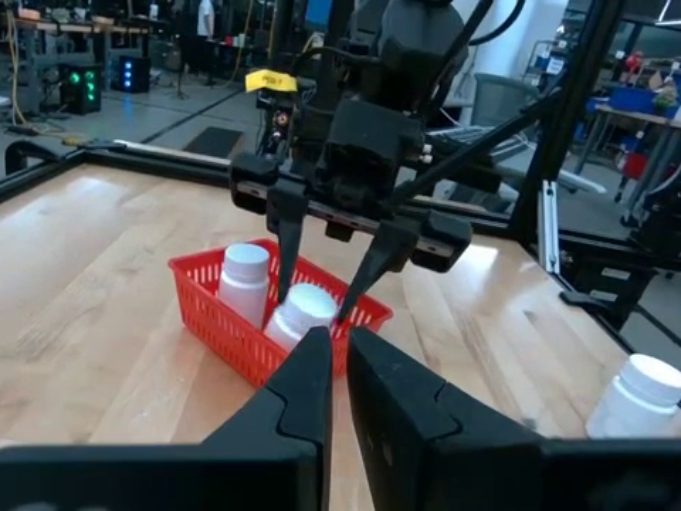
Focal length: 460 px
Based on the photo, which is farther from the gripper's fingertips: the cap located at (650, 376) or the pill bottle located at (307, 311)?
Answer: cap
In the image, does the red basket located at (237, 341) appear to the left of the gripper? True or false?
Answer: True
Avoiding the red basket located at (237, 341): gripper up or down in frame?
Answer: up
